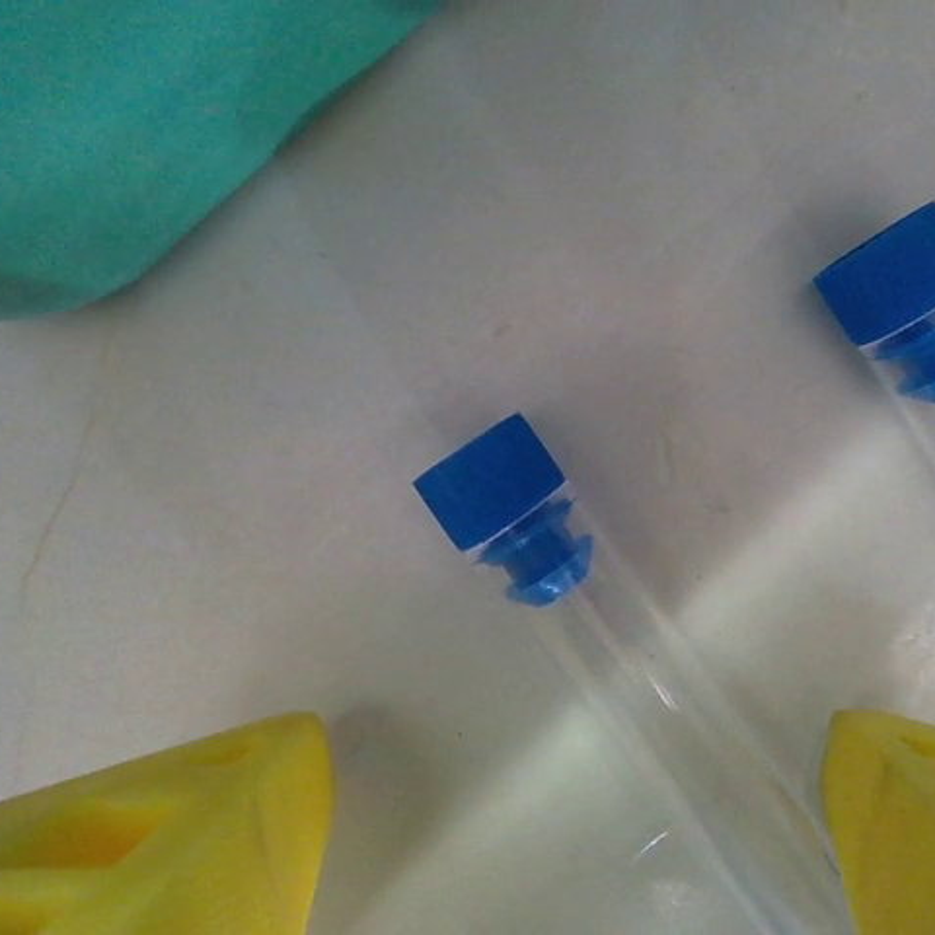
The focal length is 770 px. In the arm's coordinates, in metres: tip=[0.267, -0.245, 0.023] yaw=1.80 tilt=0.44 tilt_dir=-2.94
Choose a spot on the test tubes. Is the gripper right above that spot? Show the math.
Test tubes: at (641, 673)
Where the gripper would land: (576, 738)
Offset right in the image ≈ 0.008 m
Offset up in the image ≈ 0.008 m
Image right, in the arm's axes = (cos(yaw), sin(yaw)) = (cos(1.80), sin(1.80)) = (-0.227, 0.974)
Image up, in the arm's axes = (-sin(yaw), cos(yaw)) = (-0.974, -0.227)
Move = offset right × image right + offset up × image up = 0.008 × (-0.227, 0.974) + 0.008 × (-0.974, -0.227) = (-0.010, 0.006) m
Target = tip + move = (0.267, -0.245) + (-0.010, 0.006) = (0.257, -0.239) m
Distance to move = √((-0.010)² + 0.006²) = 0.012 m
Lined up (within 0.02 m)? 0.012 < 0.02, so yes
